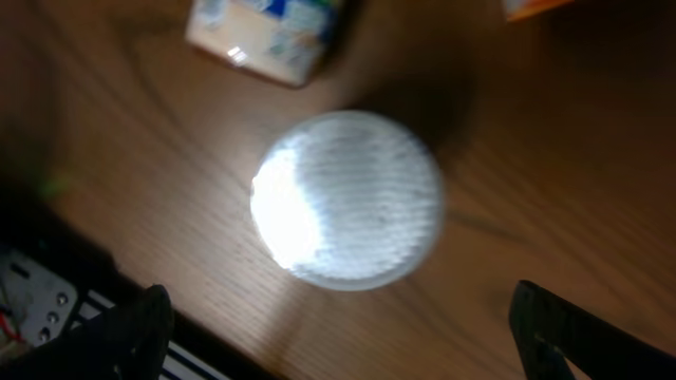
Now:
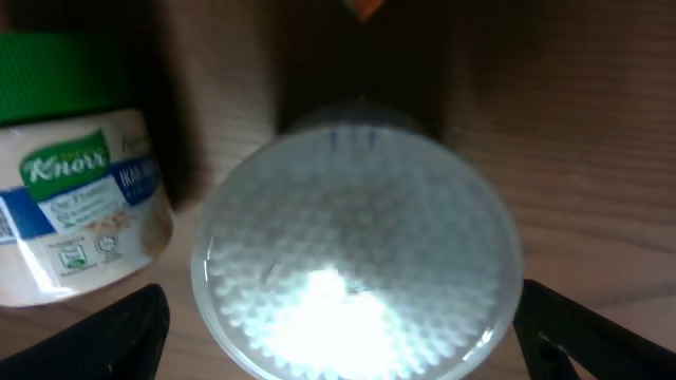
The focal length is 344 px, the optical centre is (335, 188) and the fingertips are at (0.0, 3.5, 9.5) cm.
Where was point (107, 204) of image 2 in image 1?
[311, 28]
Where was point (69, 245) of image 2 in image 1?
[280, 36]
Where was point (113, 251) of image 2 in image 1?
[294, 60]
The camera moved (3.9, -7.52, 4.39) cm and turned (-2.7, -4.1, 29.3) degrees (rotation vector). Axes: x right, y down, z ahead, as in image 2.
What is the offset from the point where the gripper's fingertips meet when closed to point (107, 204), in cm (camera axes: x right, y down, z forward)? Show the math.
Match in image 1: (311, 28)
Lens distortion: small
Corrected for the turn = (311, 28) rotated by (2.7, 4.1, -29.3) degrees = (254, 37)
Parallax in y = 37 - 204 = -167 px
Pixels from centre = 37 - 188 = -151 px
Depth = (focal length * move down - pixels from centre * move ahead) / parallax = (344 * (-7.52) - (-151) * 4.39) / (-167) = (-2586.88 - (-662.89)) / (-167) = -1923.99 / (-167) = 11.5 cm
Right of the camera = (x - centre x) * depth / focal length = (107 - 335) * 11.5 / 344 = -7.6 cm
Down from the camera = (y - centre y) * depth / focal length = (204 - 188) * 11.5 / 344 = 0.5 cm
From the fingertips = (right, down, depth) - fingertips = (-7.6, 0.5, 11.5) - (0.0, 3.5, 9.5) = (-7.6, -3.0, 2.0) cm
Between the fingers? no
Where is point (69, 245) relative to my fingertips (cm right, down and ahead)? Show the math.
Match in image 1: (280, 36)
Lens distortion: small
Corrected for the turn = (280, 36) rotated by (2.7, 4.1, -29.3) degrees = (232, 60)
Parallax in y = 60 - 245 = -185 px
Pixels from centre = 60 - 188 = -128 px
Depth = (focal length * move down - pixels from centre * move ahead) / parallax = (344 * (-7.52) - (-128) * 4.39) / (-185) = (-2586.88 - (-561.92)) / (-185) = -2024.96 / (-185) = 10.9 cm
Right of the camera = (x - centre x) * depth / focal length = (69 - 335) * 10.9 / 344 = -8.4 cm
Down from the camera = (y - centre y) * depth / focal length = (245 - 188) * 10.9 / 344 = 1.8 cm
From the fingertips = (right, down, depth) - fingertips = (-8.4, 1.8, 10.9) - (0.0, 3.5, 9.5) = (-8.4, -1.7, 1.4) cm
Between the fingers? no
